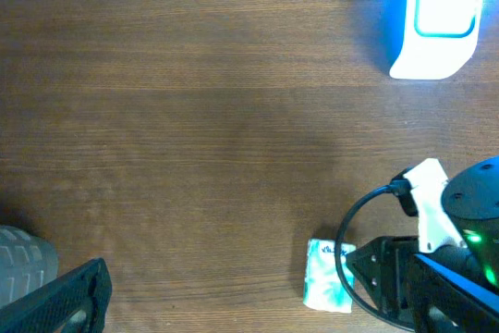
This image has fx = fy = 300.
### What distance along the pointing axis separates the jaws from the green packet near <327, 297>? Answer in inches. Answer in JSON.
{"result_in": 6.6}

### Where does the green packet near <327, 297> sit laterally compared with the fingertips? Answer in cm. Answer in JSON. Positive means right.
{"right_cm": 7.7}

